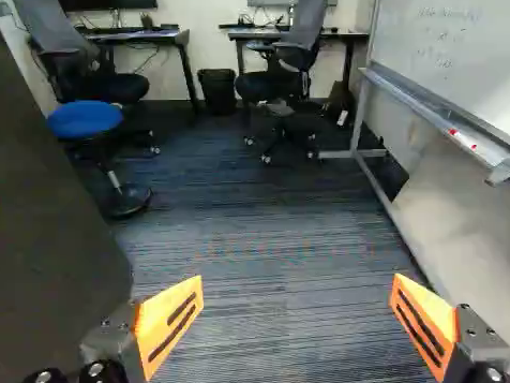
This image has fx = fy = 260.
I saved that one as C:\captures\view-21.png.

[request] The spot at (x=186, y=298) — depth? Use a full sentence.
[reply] Looking through the camera, the spot at (x=186, y=298) is about 0.6 feet away.
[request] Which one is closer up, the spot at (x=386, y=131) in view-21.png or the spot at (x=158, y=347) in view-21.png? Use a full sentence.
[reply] Weighing the spot at (x=386, y=131) in view-21.png against the spot at (x=158, y=347) in view-21.png for camera distance, the nearer is the spot at (x=158, y=347) in view-21.png.
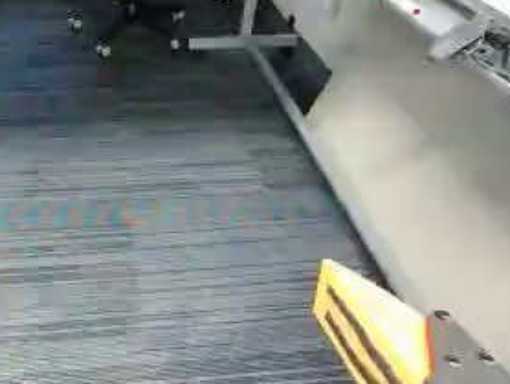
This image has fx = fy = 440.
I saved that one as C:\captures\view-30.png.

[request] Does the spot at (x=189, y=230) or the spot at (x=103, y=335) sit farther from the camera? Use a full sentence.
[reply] When the spot at (x=189, y=230) and the spot at (x=103, y=335) are compared by camera distance, the farther is the spot at (x=189, y=230).
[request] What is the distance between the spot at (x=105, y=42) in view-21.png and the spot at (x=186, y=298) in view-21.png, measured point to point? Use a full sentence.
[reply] A string stretched from the spot at (x=105, y=42) in view-21.png to the spot at (x=186, y=298) in view-21.png would measure 8.8 feet.
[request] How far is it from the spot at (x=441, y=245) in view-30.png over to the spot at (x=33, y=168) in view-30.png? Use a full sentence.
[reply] The real-world distance between the spot at (x=441, y=245) in view-30.png and the spot at (x=33, y=168) in view-30.png is approximately 4.0 feet.
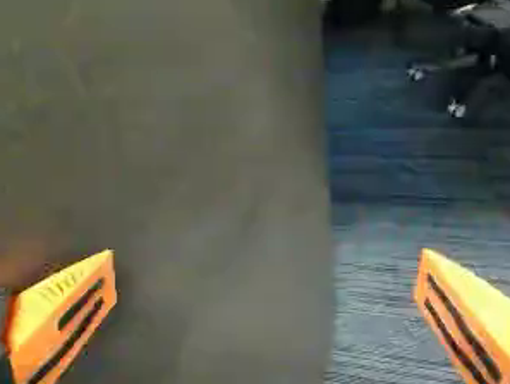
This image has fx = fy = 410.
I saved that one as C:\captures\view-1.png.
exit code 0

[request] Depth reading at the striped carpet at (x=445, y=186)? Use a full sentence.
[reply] As far as I can tell, the striped carpet at (x=445, y=186) is 4.7 feet from the camera.
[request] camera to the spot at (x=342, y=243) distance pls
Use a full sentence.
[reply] The depth of the spot at (x=342, y=243) is 4.3 feet.
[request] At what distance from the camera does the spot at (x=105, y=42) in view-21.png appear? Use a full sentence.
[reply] The distance from the camera to the spot at (x=105, y=42) in view-21.png comes out to 7.6 feet.
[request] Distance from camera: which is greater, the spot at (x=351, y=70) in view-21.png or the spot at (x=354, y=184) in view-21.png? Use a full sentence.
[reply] Between the spot at (x=354, y=184) in view-21.png and the spot at (x=351, y=70) in view-21.png, the one that lies farther from the camera is the spot at (x=351, y=70) in view-21.png.
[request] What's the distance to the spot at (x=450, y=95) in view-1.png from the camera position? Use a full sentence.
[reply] Seen from the camera, the spot at (x=450, y=95) in view-1.png lies at a depth of 6.1 feet.
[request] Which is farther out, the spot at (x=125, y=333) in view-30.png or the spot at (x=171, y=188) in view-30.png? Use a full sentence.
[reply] For the spot at (x=125, y=333) in view-30.png versus the spot at (x=171, y=188) in view-30.png, the deeper object is the spot at (x=171, y=188) in view-30.png.
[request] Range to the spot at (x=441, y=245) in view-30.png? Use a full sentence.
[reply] The camera sees the spot at (x=441, y=245) in view-30.png at a depth of 3.9 feet.
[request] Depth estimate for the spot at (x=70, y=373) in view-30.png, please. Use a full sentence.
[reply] The spot at (x=70, y=373) in view-30.png lies at roughly 3.1 feet from the camera.
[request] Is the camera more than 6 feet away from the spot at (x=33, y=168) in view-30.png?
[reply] No
